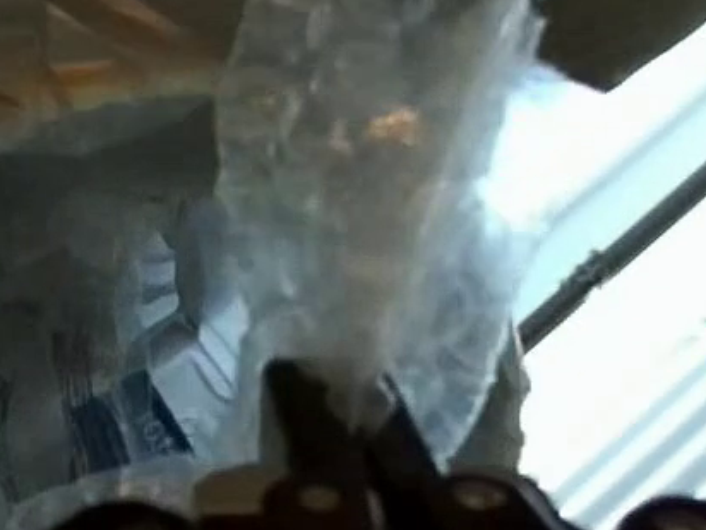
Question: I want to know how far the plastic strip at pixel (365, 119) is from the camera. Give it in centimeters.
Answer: around 16.9 cm

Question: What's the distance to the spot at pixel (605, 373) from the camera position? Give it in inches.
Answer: around 24.0 in

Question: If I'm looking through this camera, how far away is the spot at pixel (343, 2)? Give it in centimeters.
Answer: around 17.0 cm

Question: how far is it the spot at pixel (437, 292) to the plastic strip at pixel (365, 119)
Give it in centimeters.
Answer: around 2.5 cm

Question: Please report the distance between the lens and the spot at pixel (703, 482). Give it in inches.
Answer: around 21.3 in

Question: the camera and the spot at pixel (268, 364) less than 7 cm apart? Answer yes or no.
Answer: no

